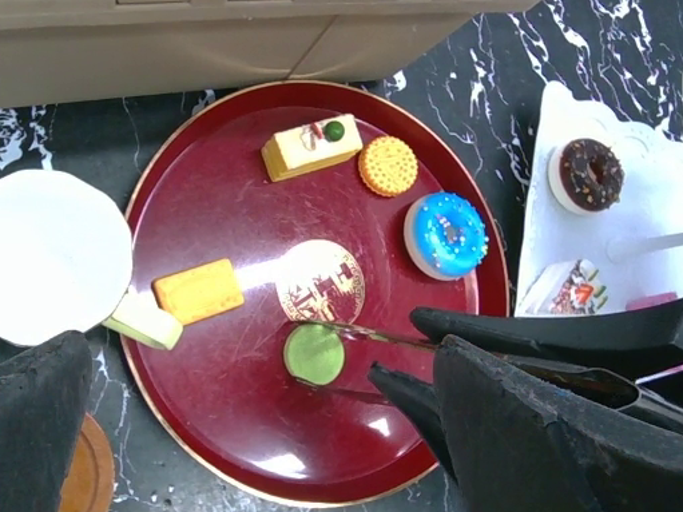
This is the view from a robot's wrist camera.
* **range delta the surface at <584, 116> minus the surface at <67, 385> (inches):** 16.9
* **greater camera distance (the surface at <31, 102>, the surface at <329, 95>):** surface at <329, 95>
* **the surface at <425, 187> depth estimate (inches):** 19.0
* **sensor-to-surface at <214, 420> distance (inches):** 14.9
* **3D distance between the surface at <326, 485> and the surface at <584, 116> (inches):** 15.6
* **the surface at <326, 485> depth value (inches):** 15.8
